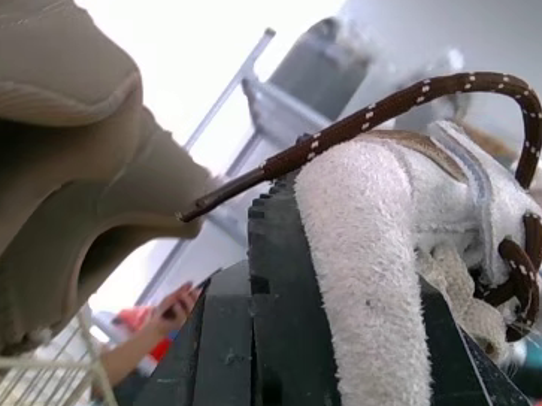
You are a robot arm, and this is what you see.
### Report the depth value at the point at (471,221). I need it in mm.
about 100 mm

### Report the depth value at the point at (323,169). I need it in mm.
about 80 mm

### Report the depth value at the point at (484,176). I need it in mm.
about 102 mm

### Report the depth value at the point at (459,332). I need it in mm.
about 68 mm

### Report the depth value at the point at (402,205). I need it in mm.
about 79 mm

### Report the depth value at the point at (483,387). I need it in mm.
about 62 mm

